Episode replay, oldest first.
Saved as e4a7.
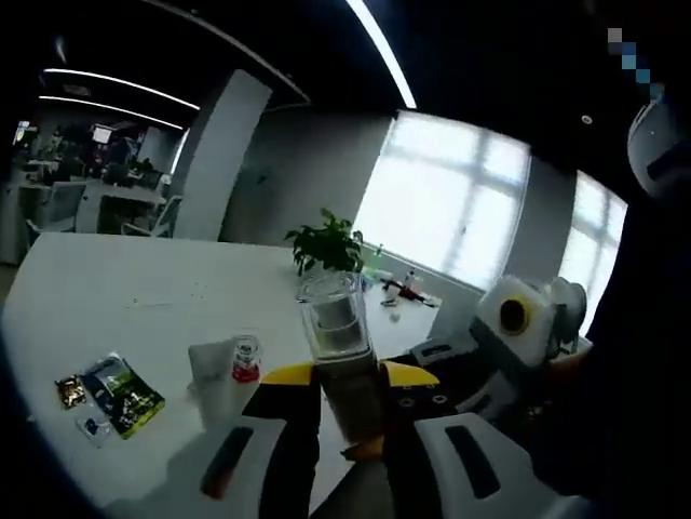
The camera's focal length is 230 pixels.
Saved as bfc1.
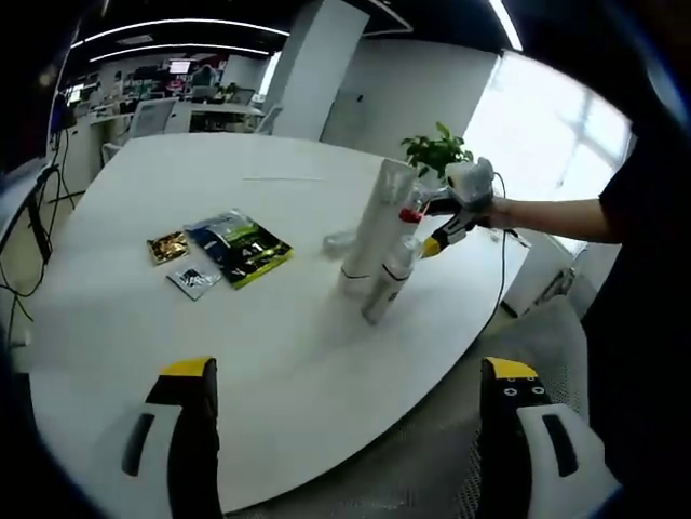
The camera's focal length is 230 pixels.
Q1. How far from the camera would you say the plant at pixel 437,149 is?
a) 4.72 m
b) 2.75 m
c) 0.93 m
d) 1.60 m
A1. c

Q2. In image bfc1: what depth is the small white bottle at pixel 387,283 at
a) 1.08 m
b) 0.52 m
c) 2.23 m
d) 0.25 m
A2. d

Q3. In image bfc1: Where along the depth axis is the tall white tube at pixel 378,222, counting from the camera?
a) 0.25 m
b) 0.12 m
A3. a

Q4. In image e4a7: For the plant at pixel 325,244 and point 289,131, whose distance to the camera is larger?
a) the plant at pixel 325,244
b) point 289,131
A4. b

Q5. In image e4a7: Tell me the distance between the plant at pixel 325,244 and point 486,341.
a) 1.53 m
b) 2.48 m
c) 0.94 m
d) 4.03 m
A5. c

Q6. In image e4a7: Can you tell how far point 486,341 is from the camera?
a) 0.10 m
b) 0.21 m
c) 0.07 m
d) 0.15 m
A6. d

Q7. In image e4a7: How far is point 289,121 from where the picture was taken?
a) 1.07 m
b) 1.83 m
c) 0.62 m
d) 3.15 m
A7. d

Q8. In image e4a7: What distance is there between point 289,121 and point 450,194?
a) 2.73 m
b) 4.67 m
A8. a

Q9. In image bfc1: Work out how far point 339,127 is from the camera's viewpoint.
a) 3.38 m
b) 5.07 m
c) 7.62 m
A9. a

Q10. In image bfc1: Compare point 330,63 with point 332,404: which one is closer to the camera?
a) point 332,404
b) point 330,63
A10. a

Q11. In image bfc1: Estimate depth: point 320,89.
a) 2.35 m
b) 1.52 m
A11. a

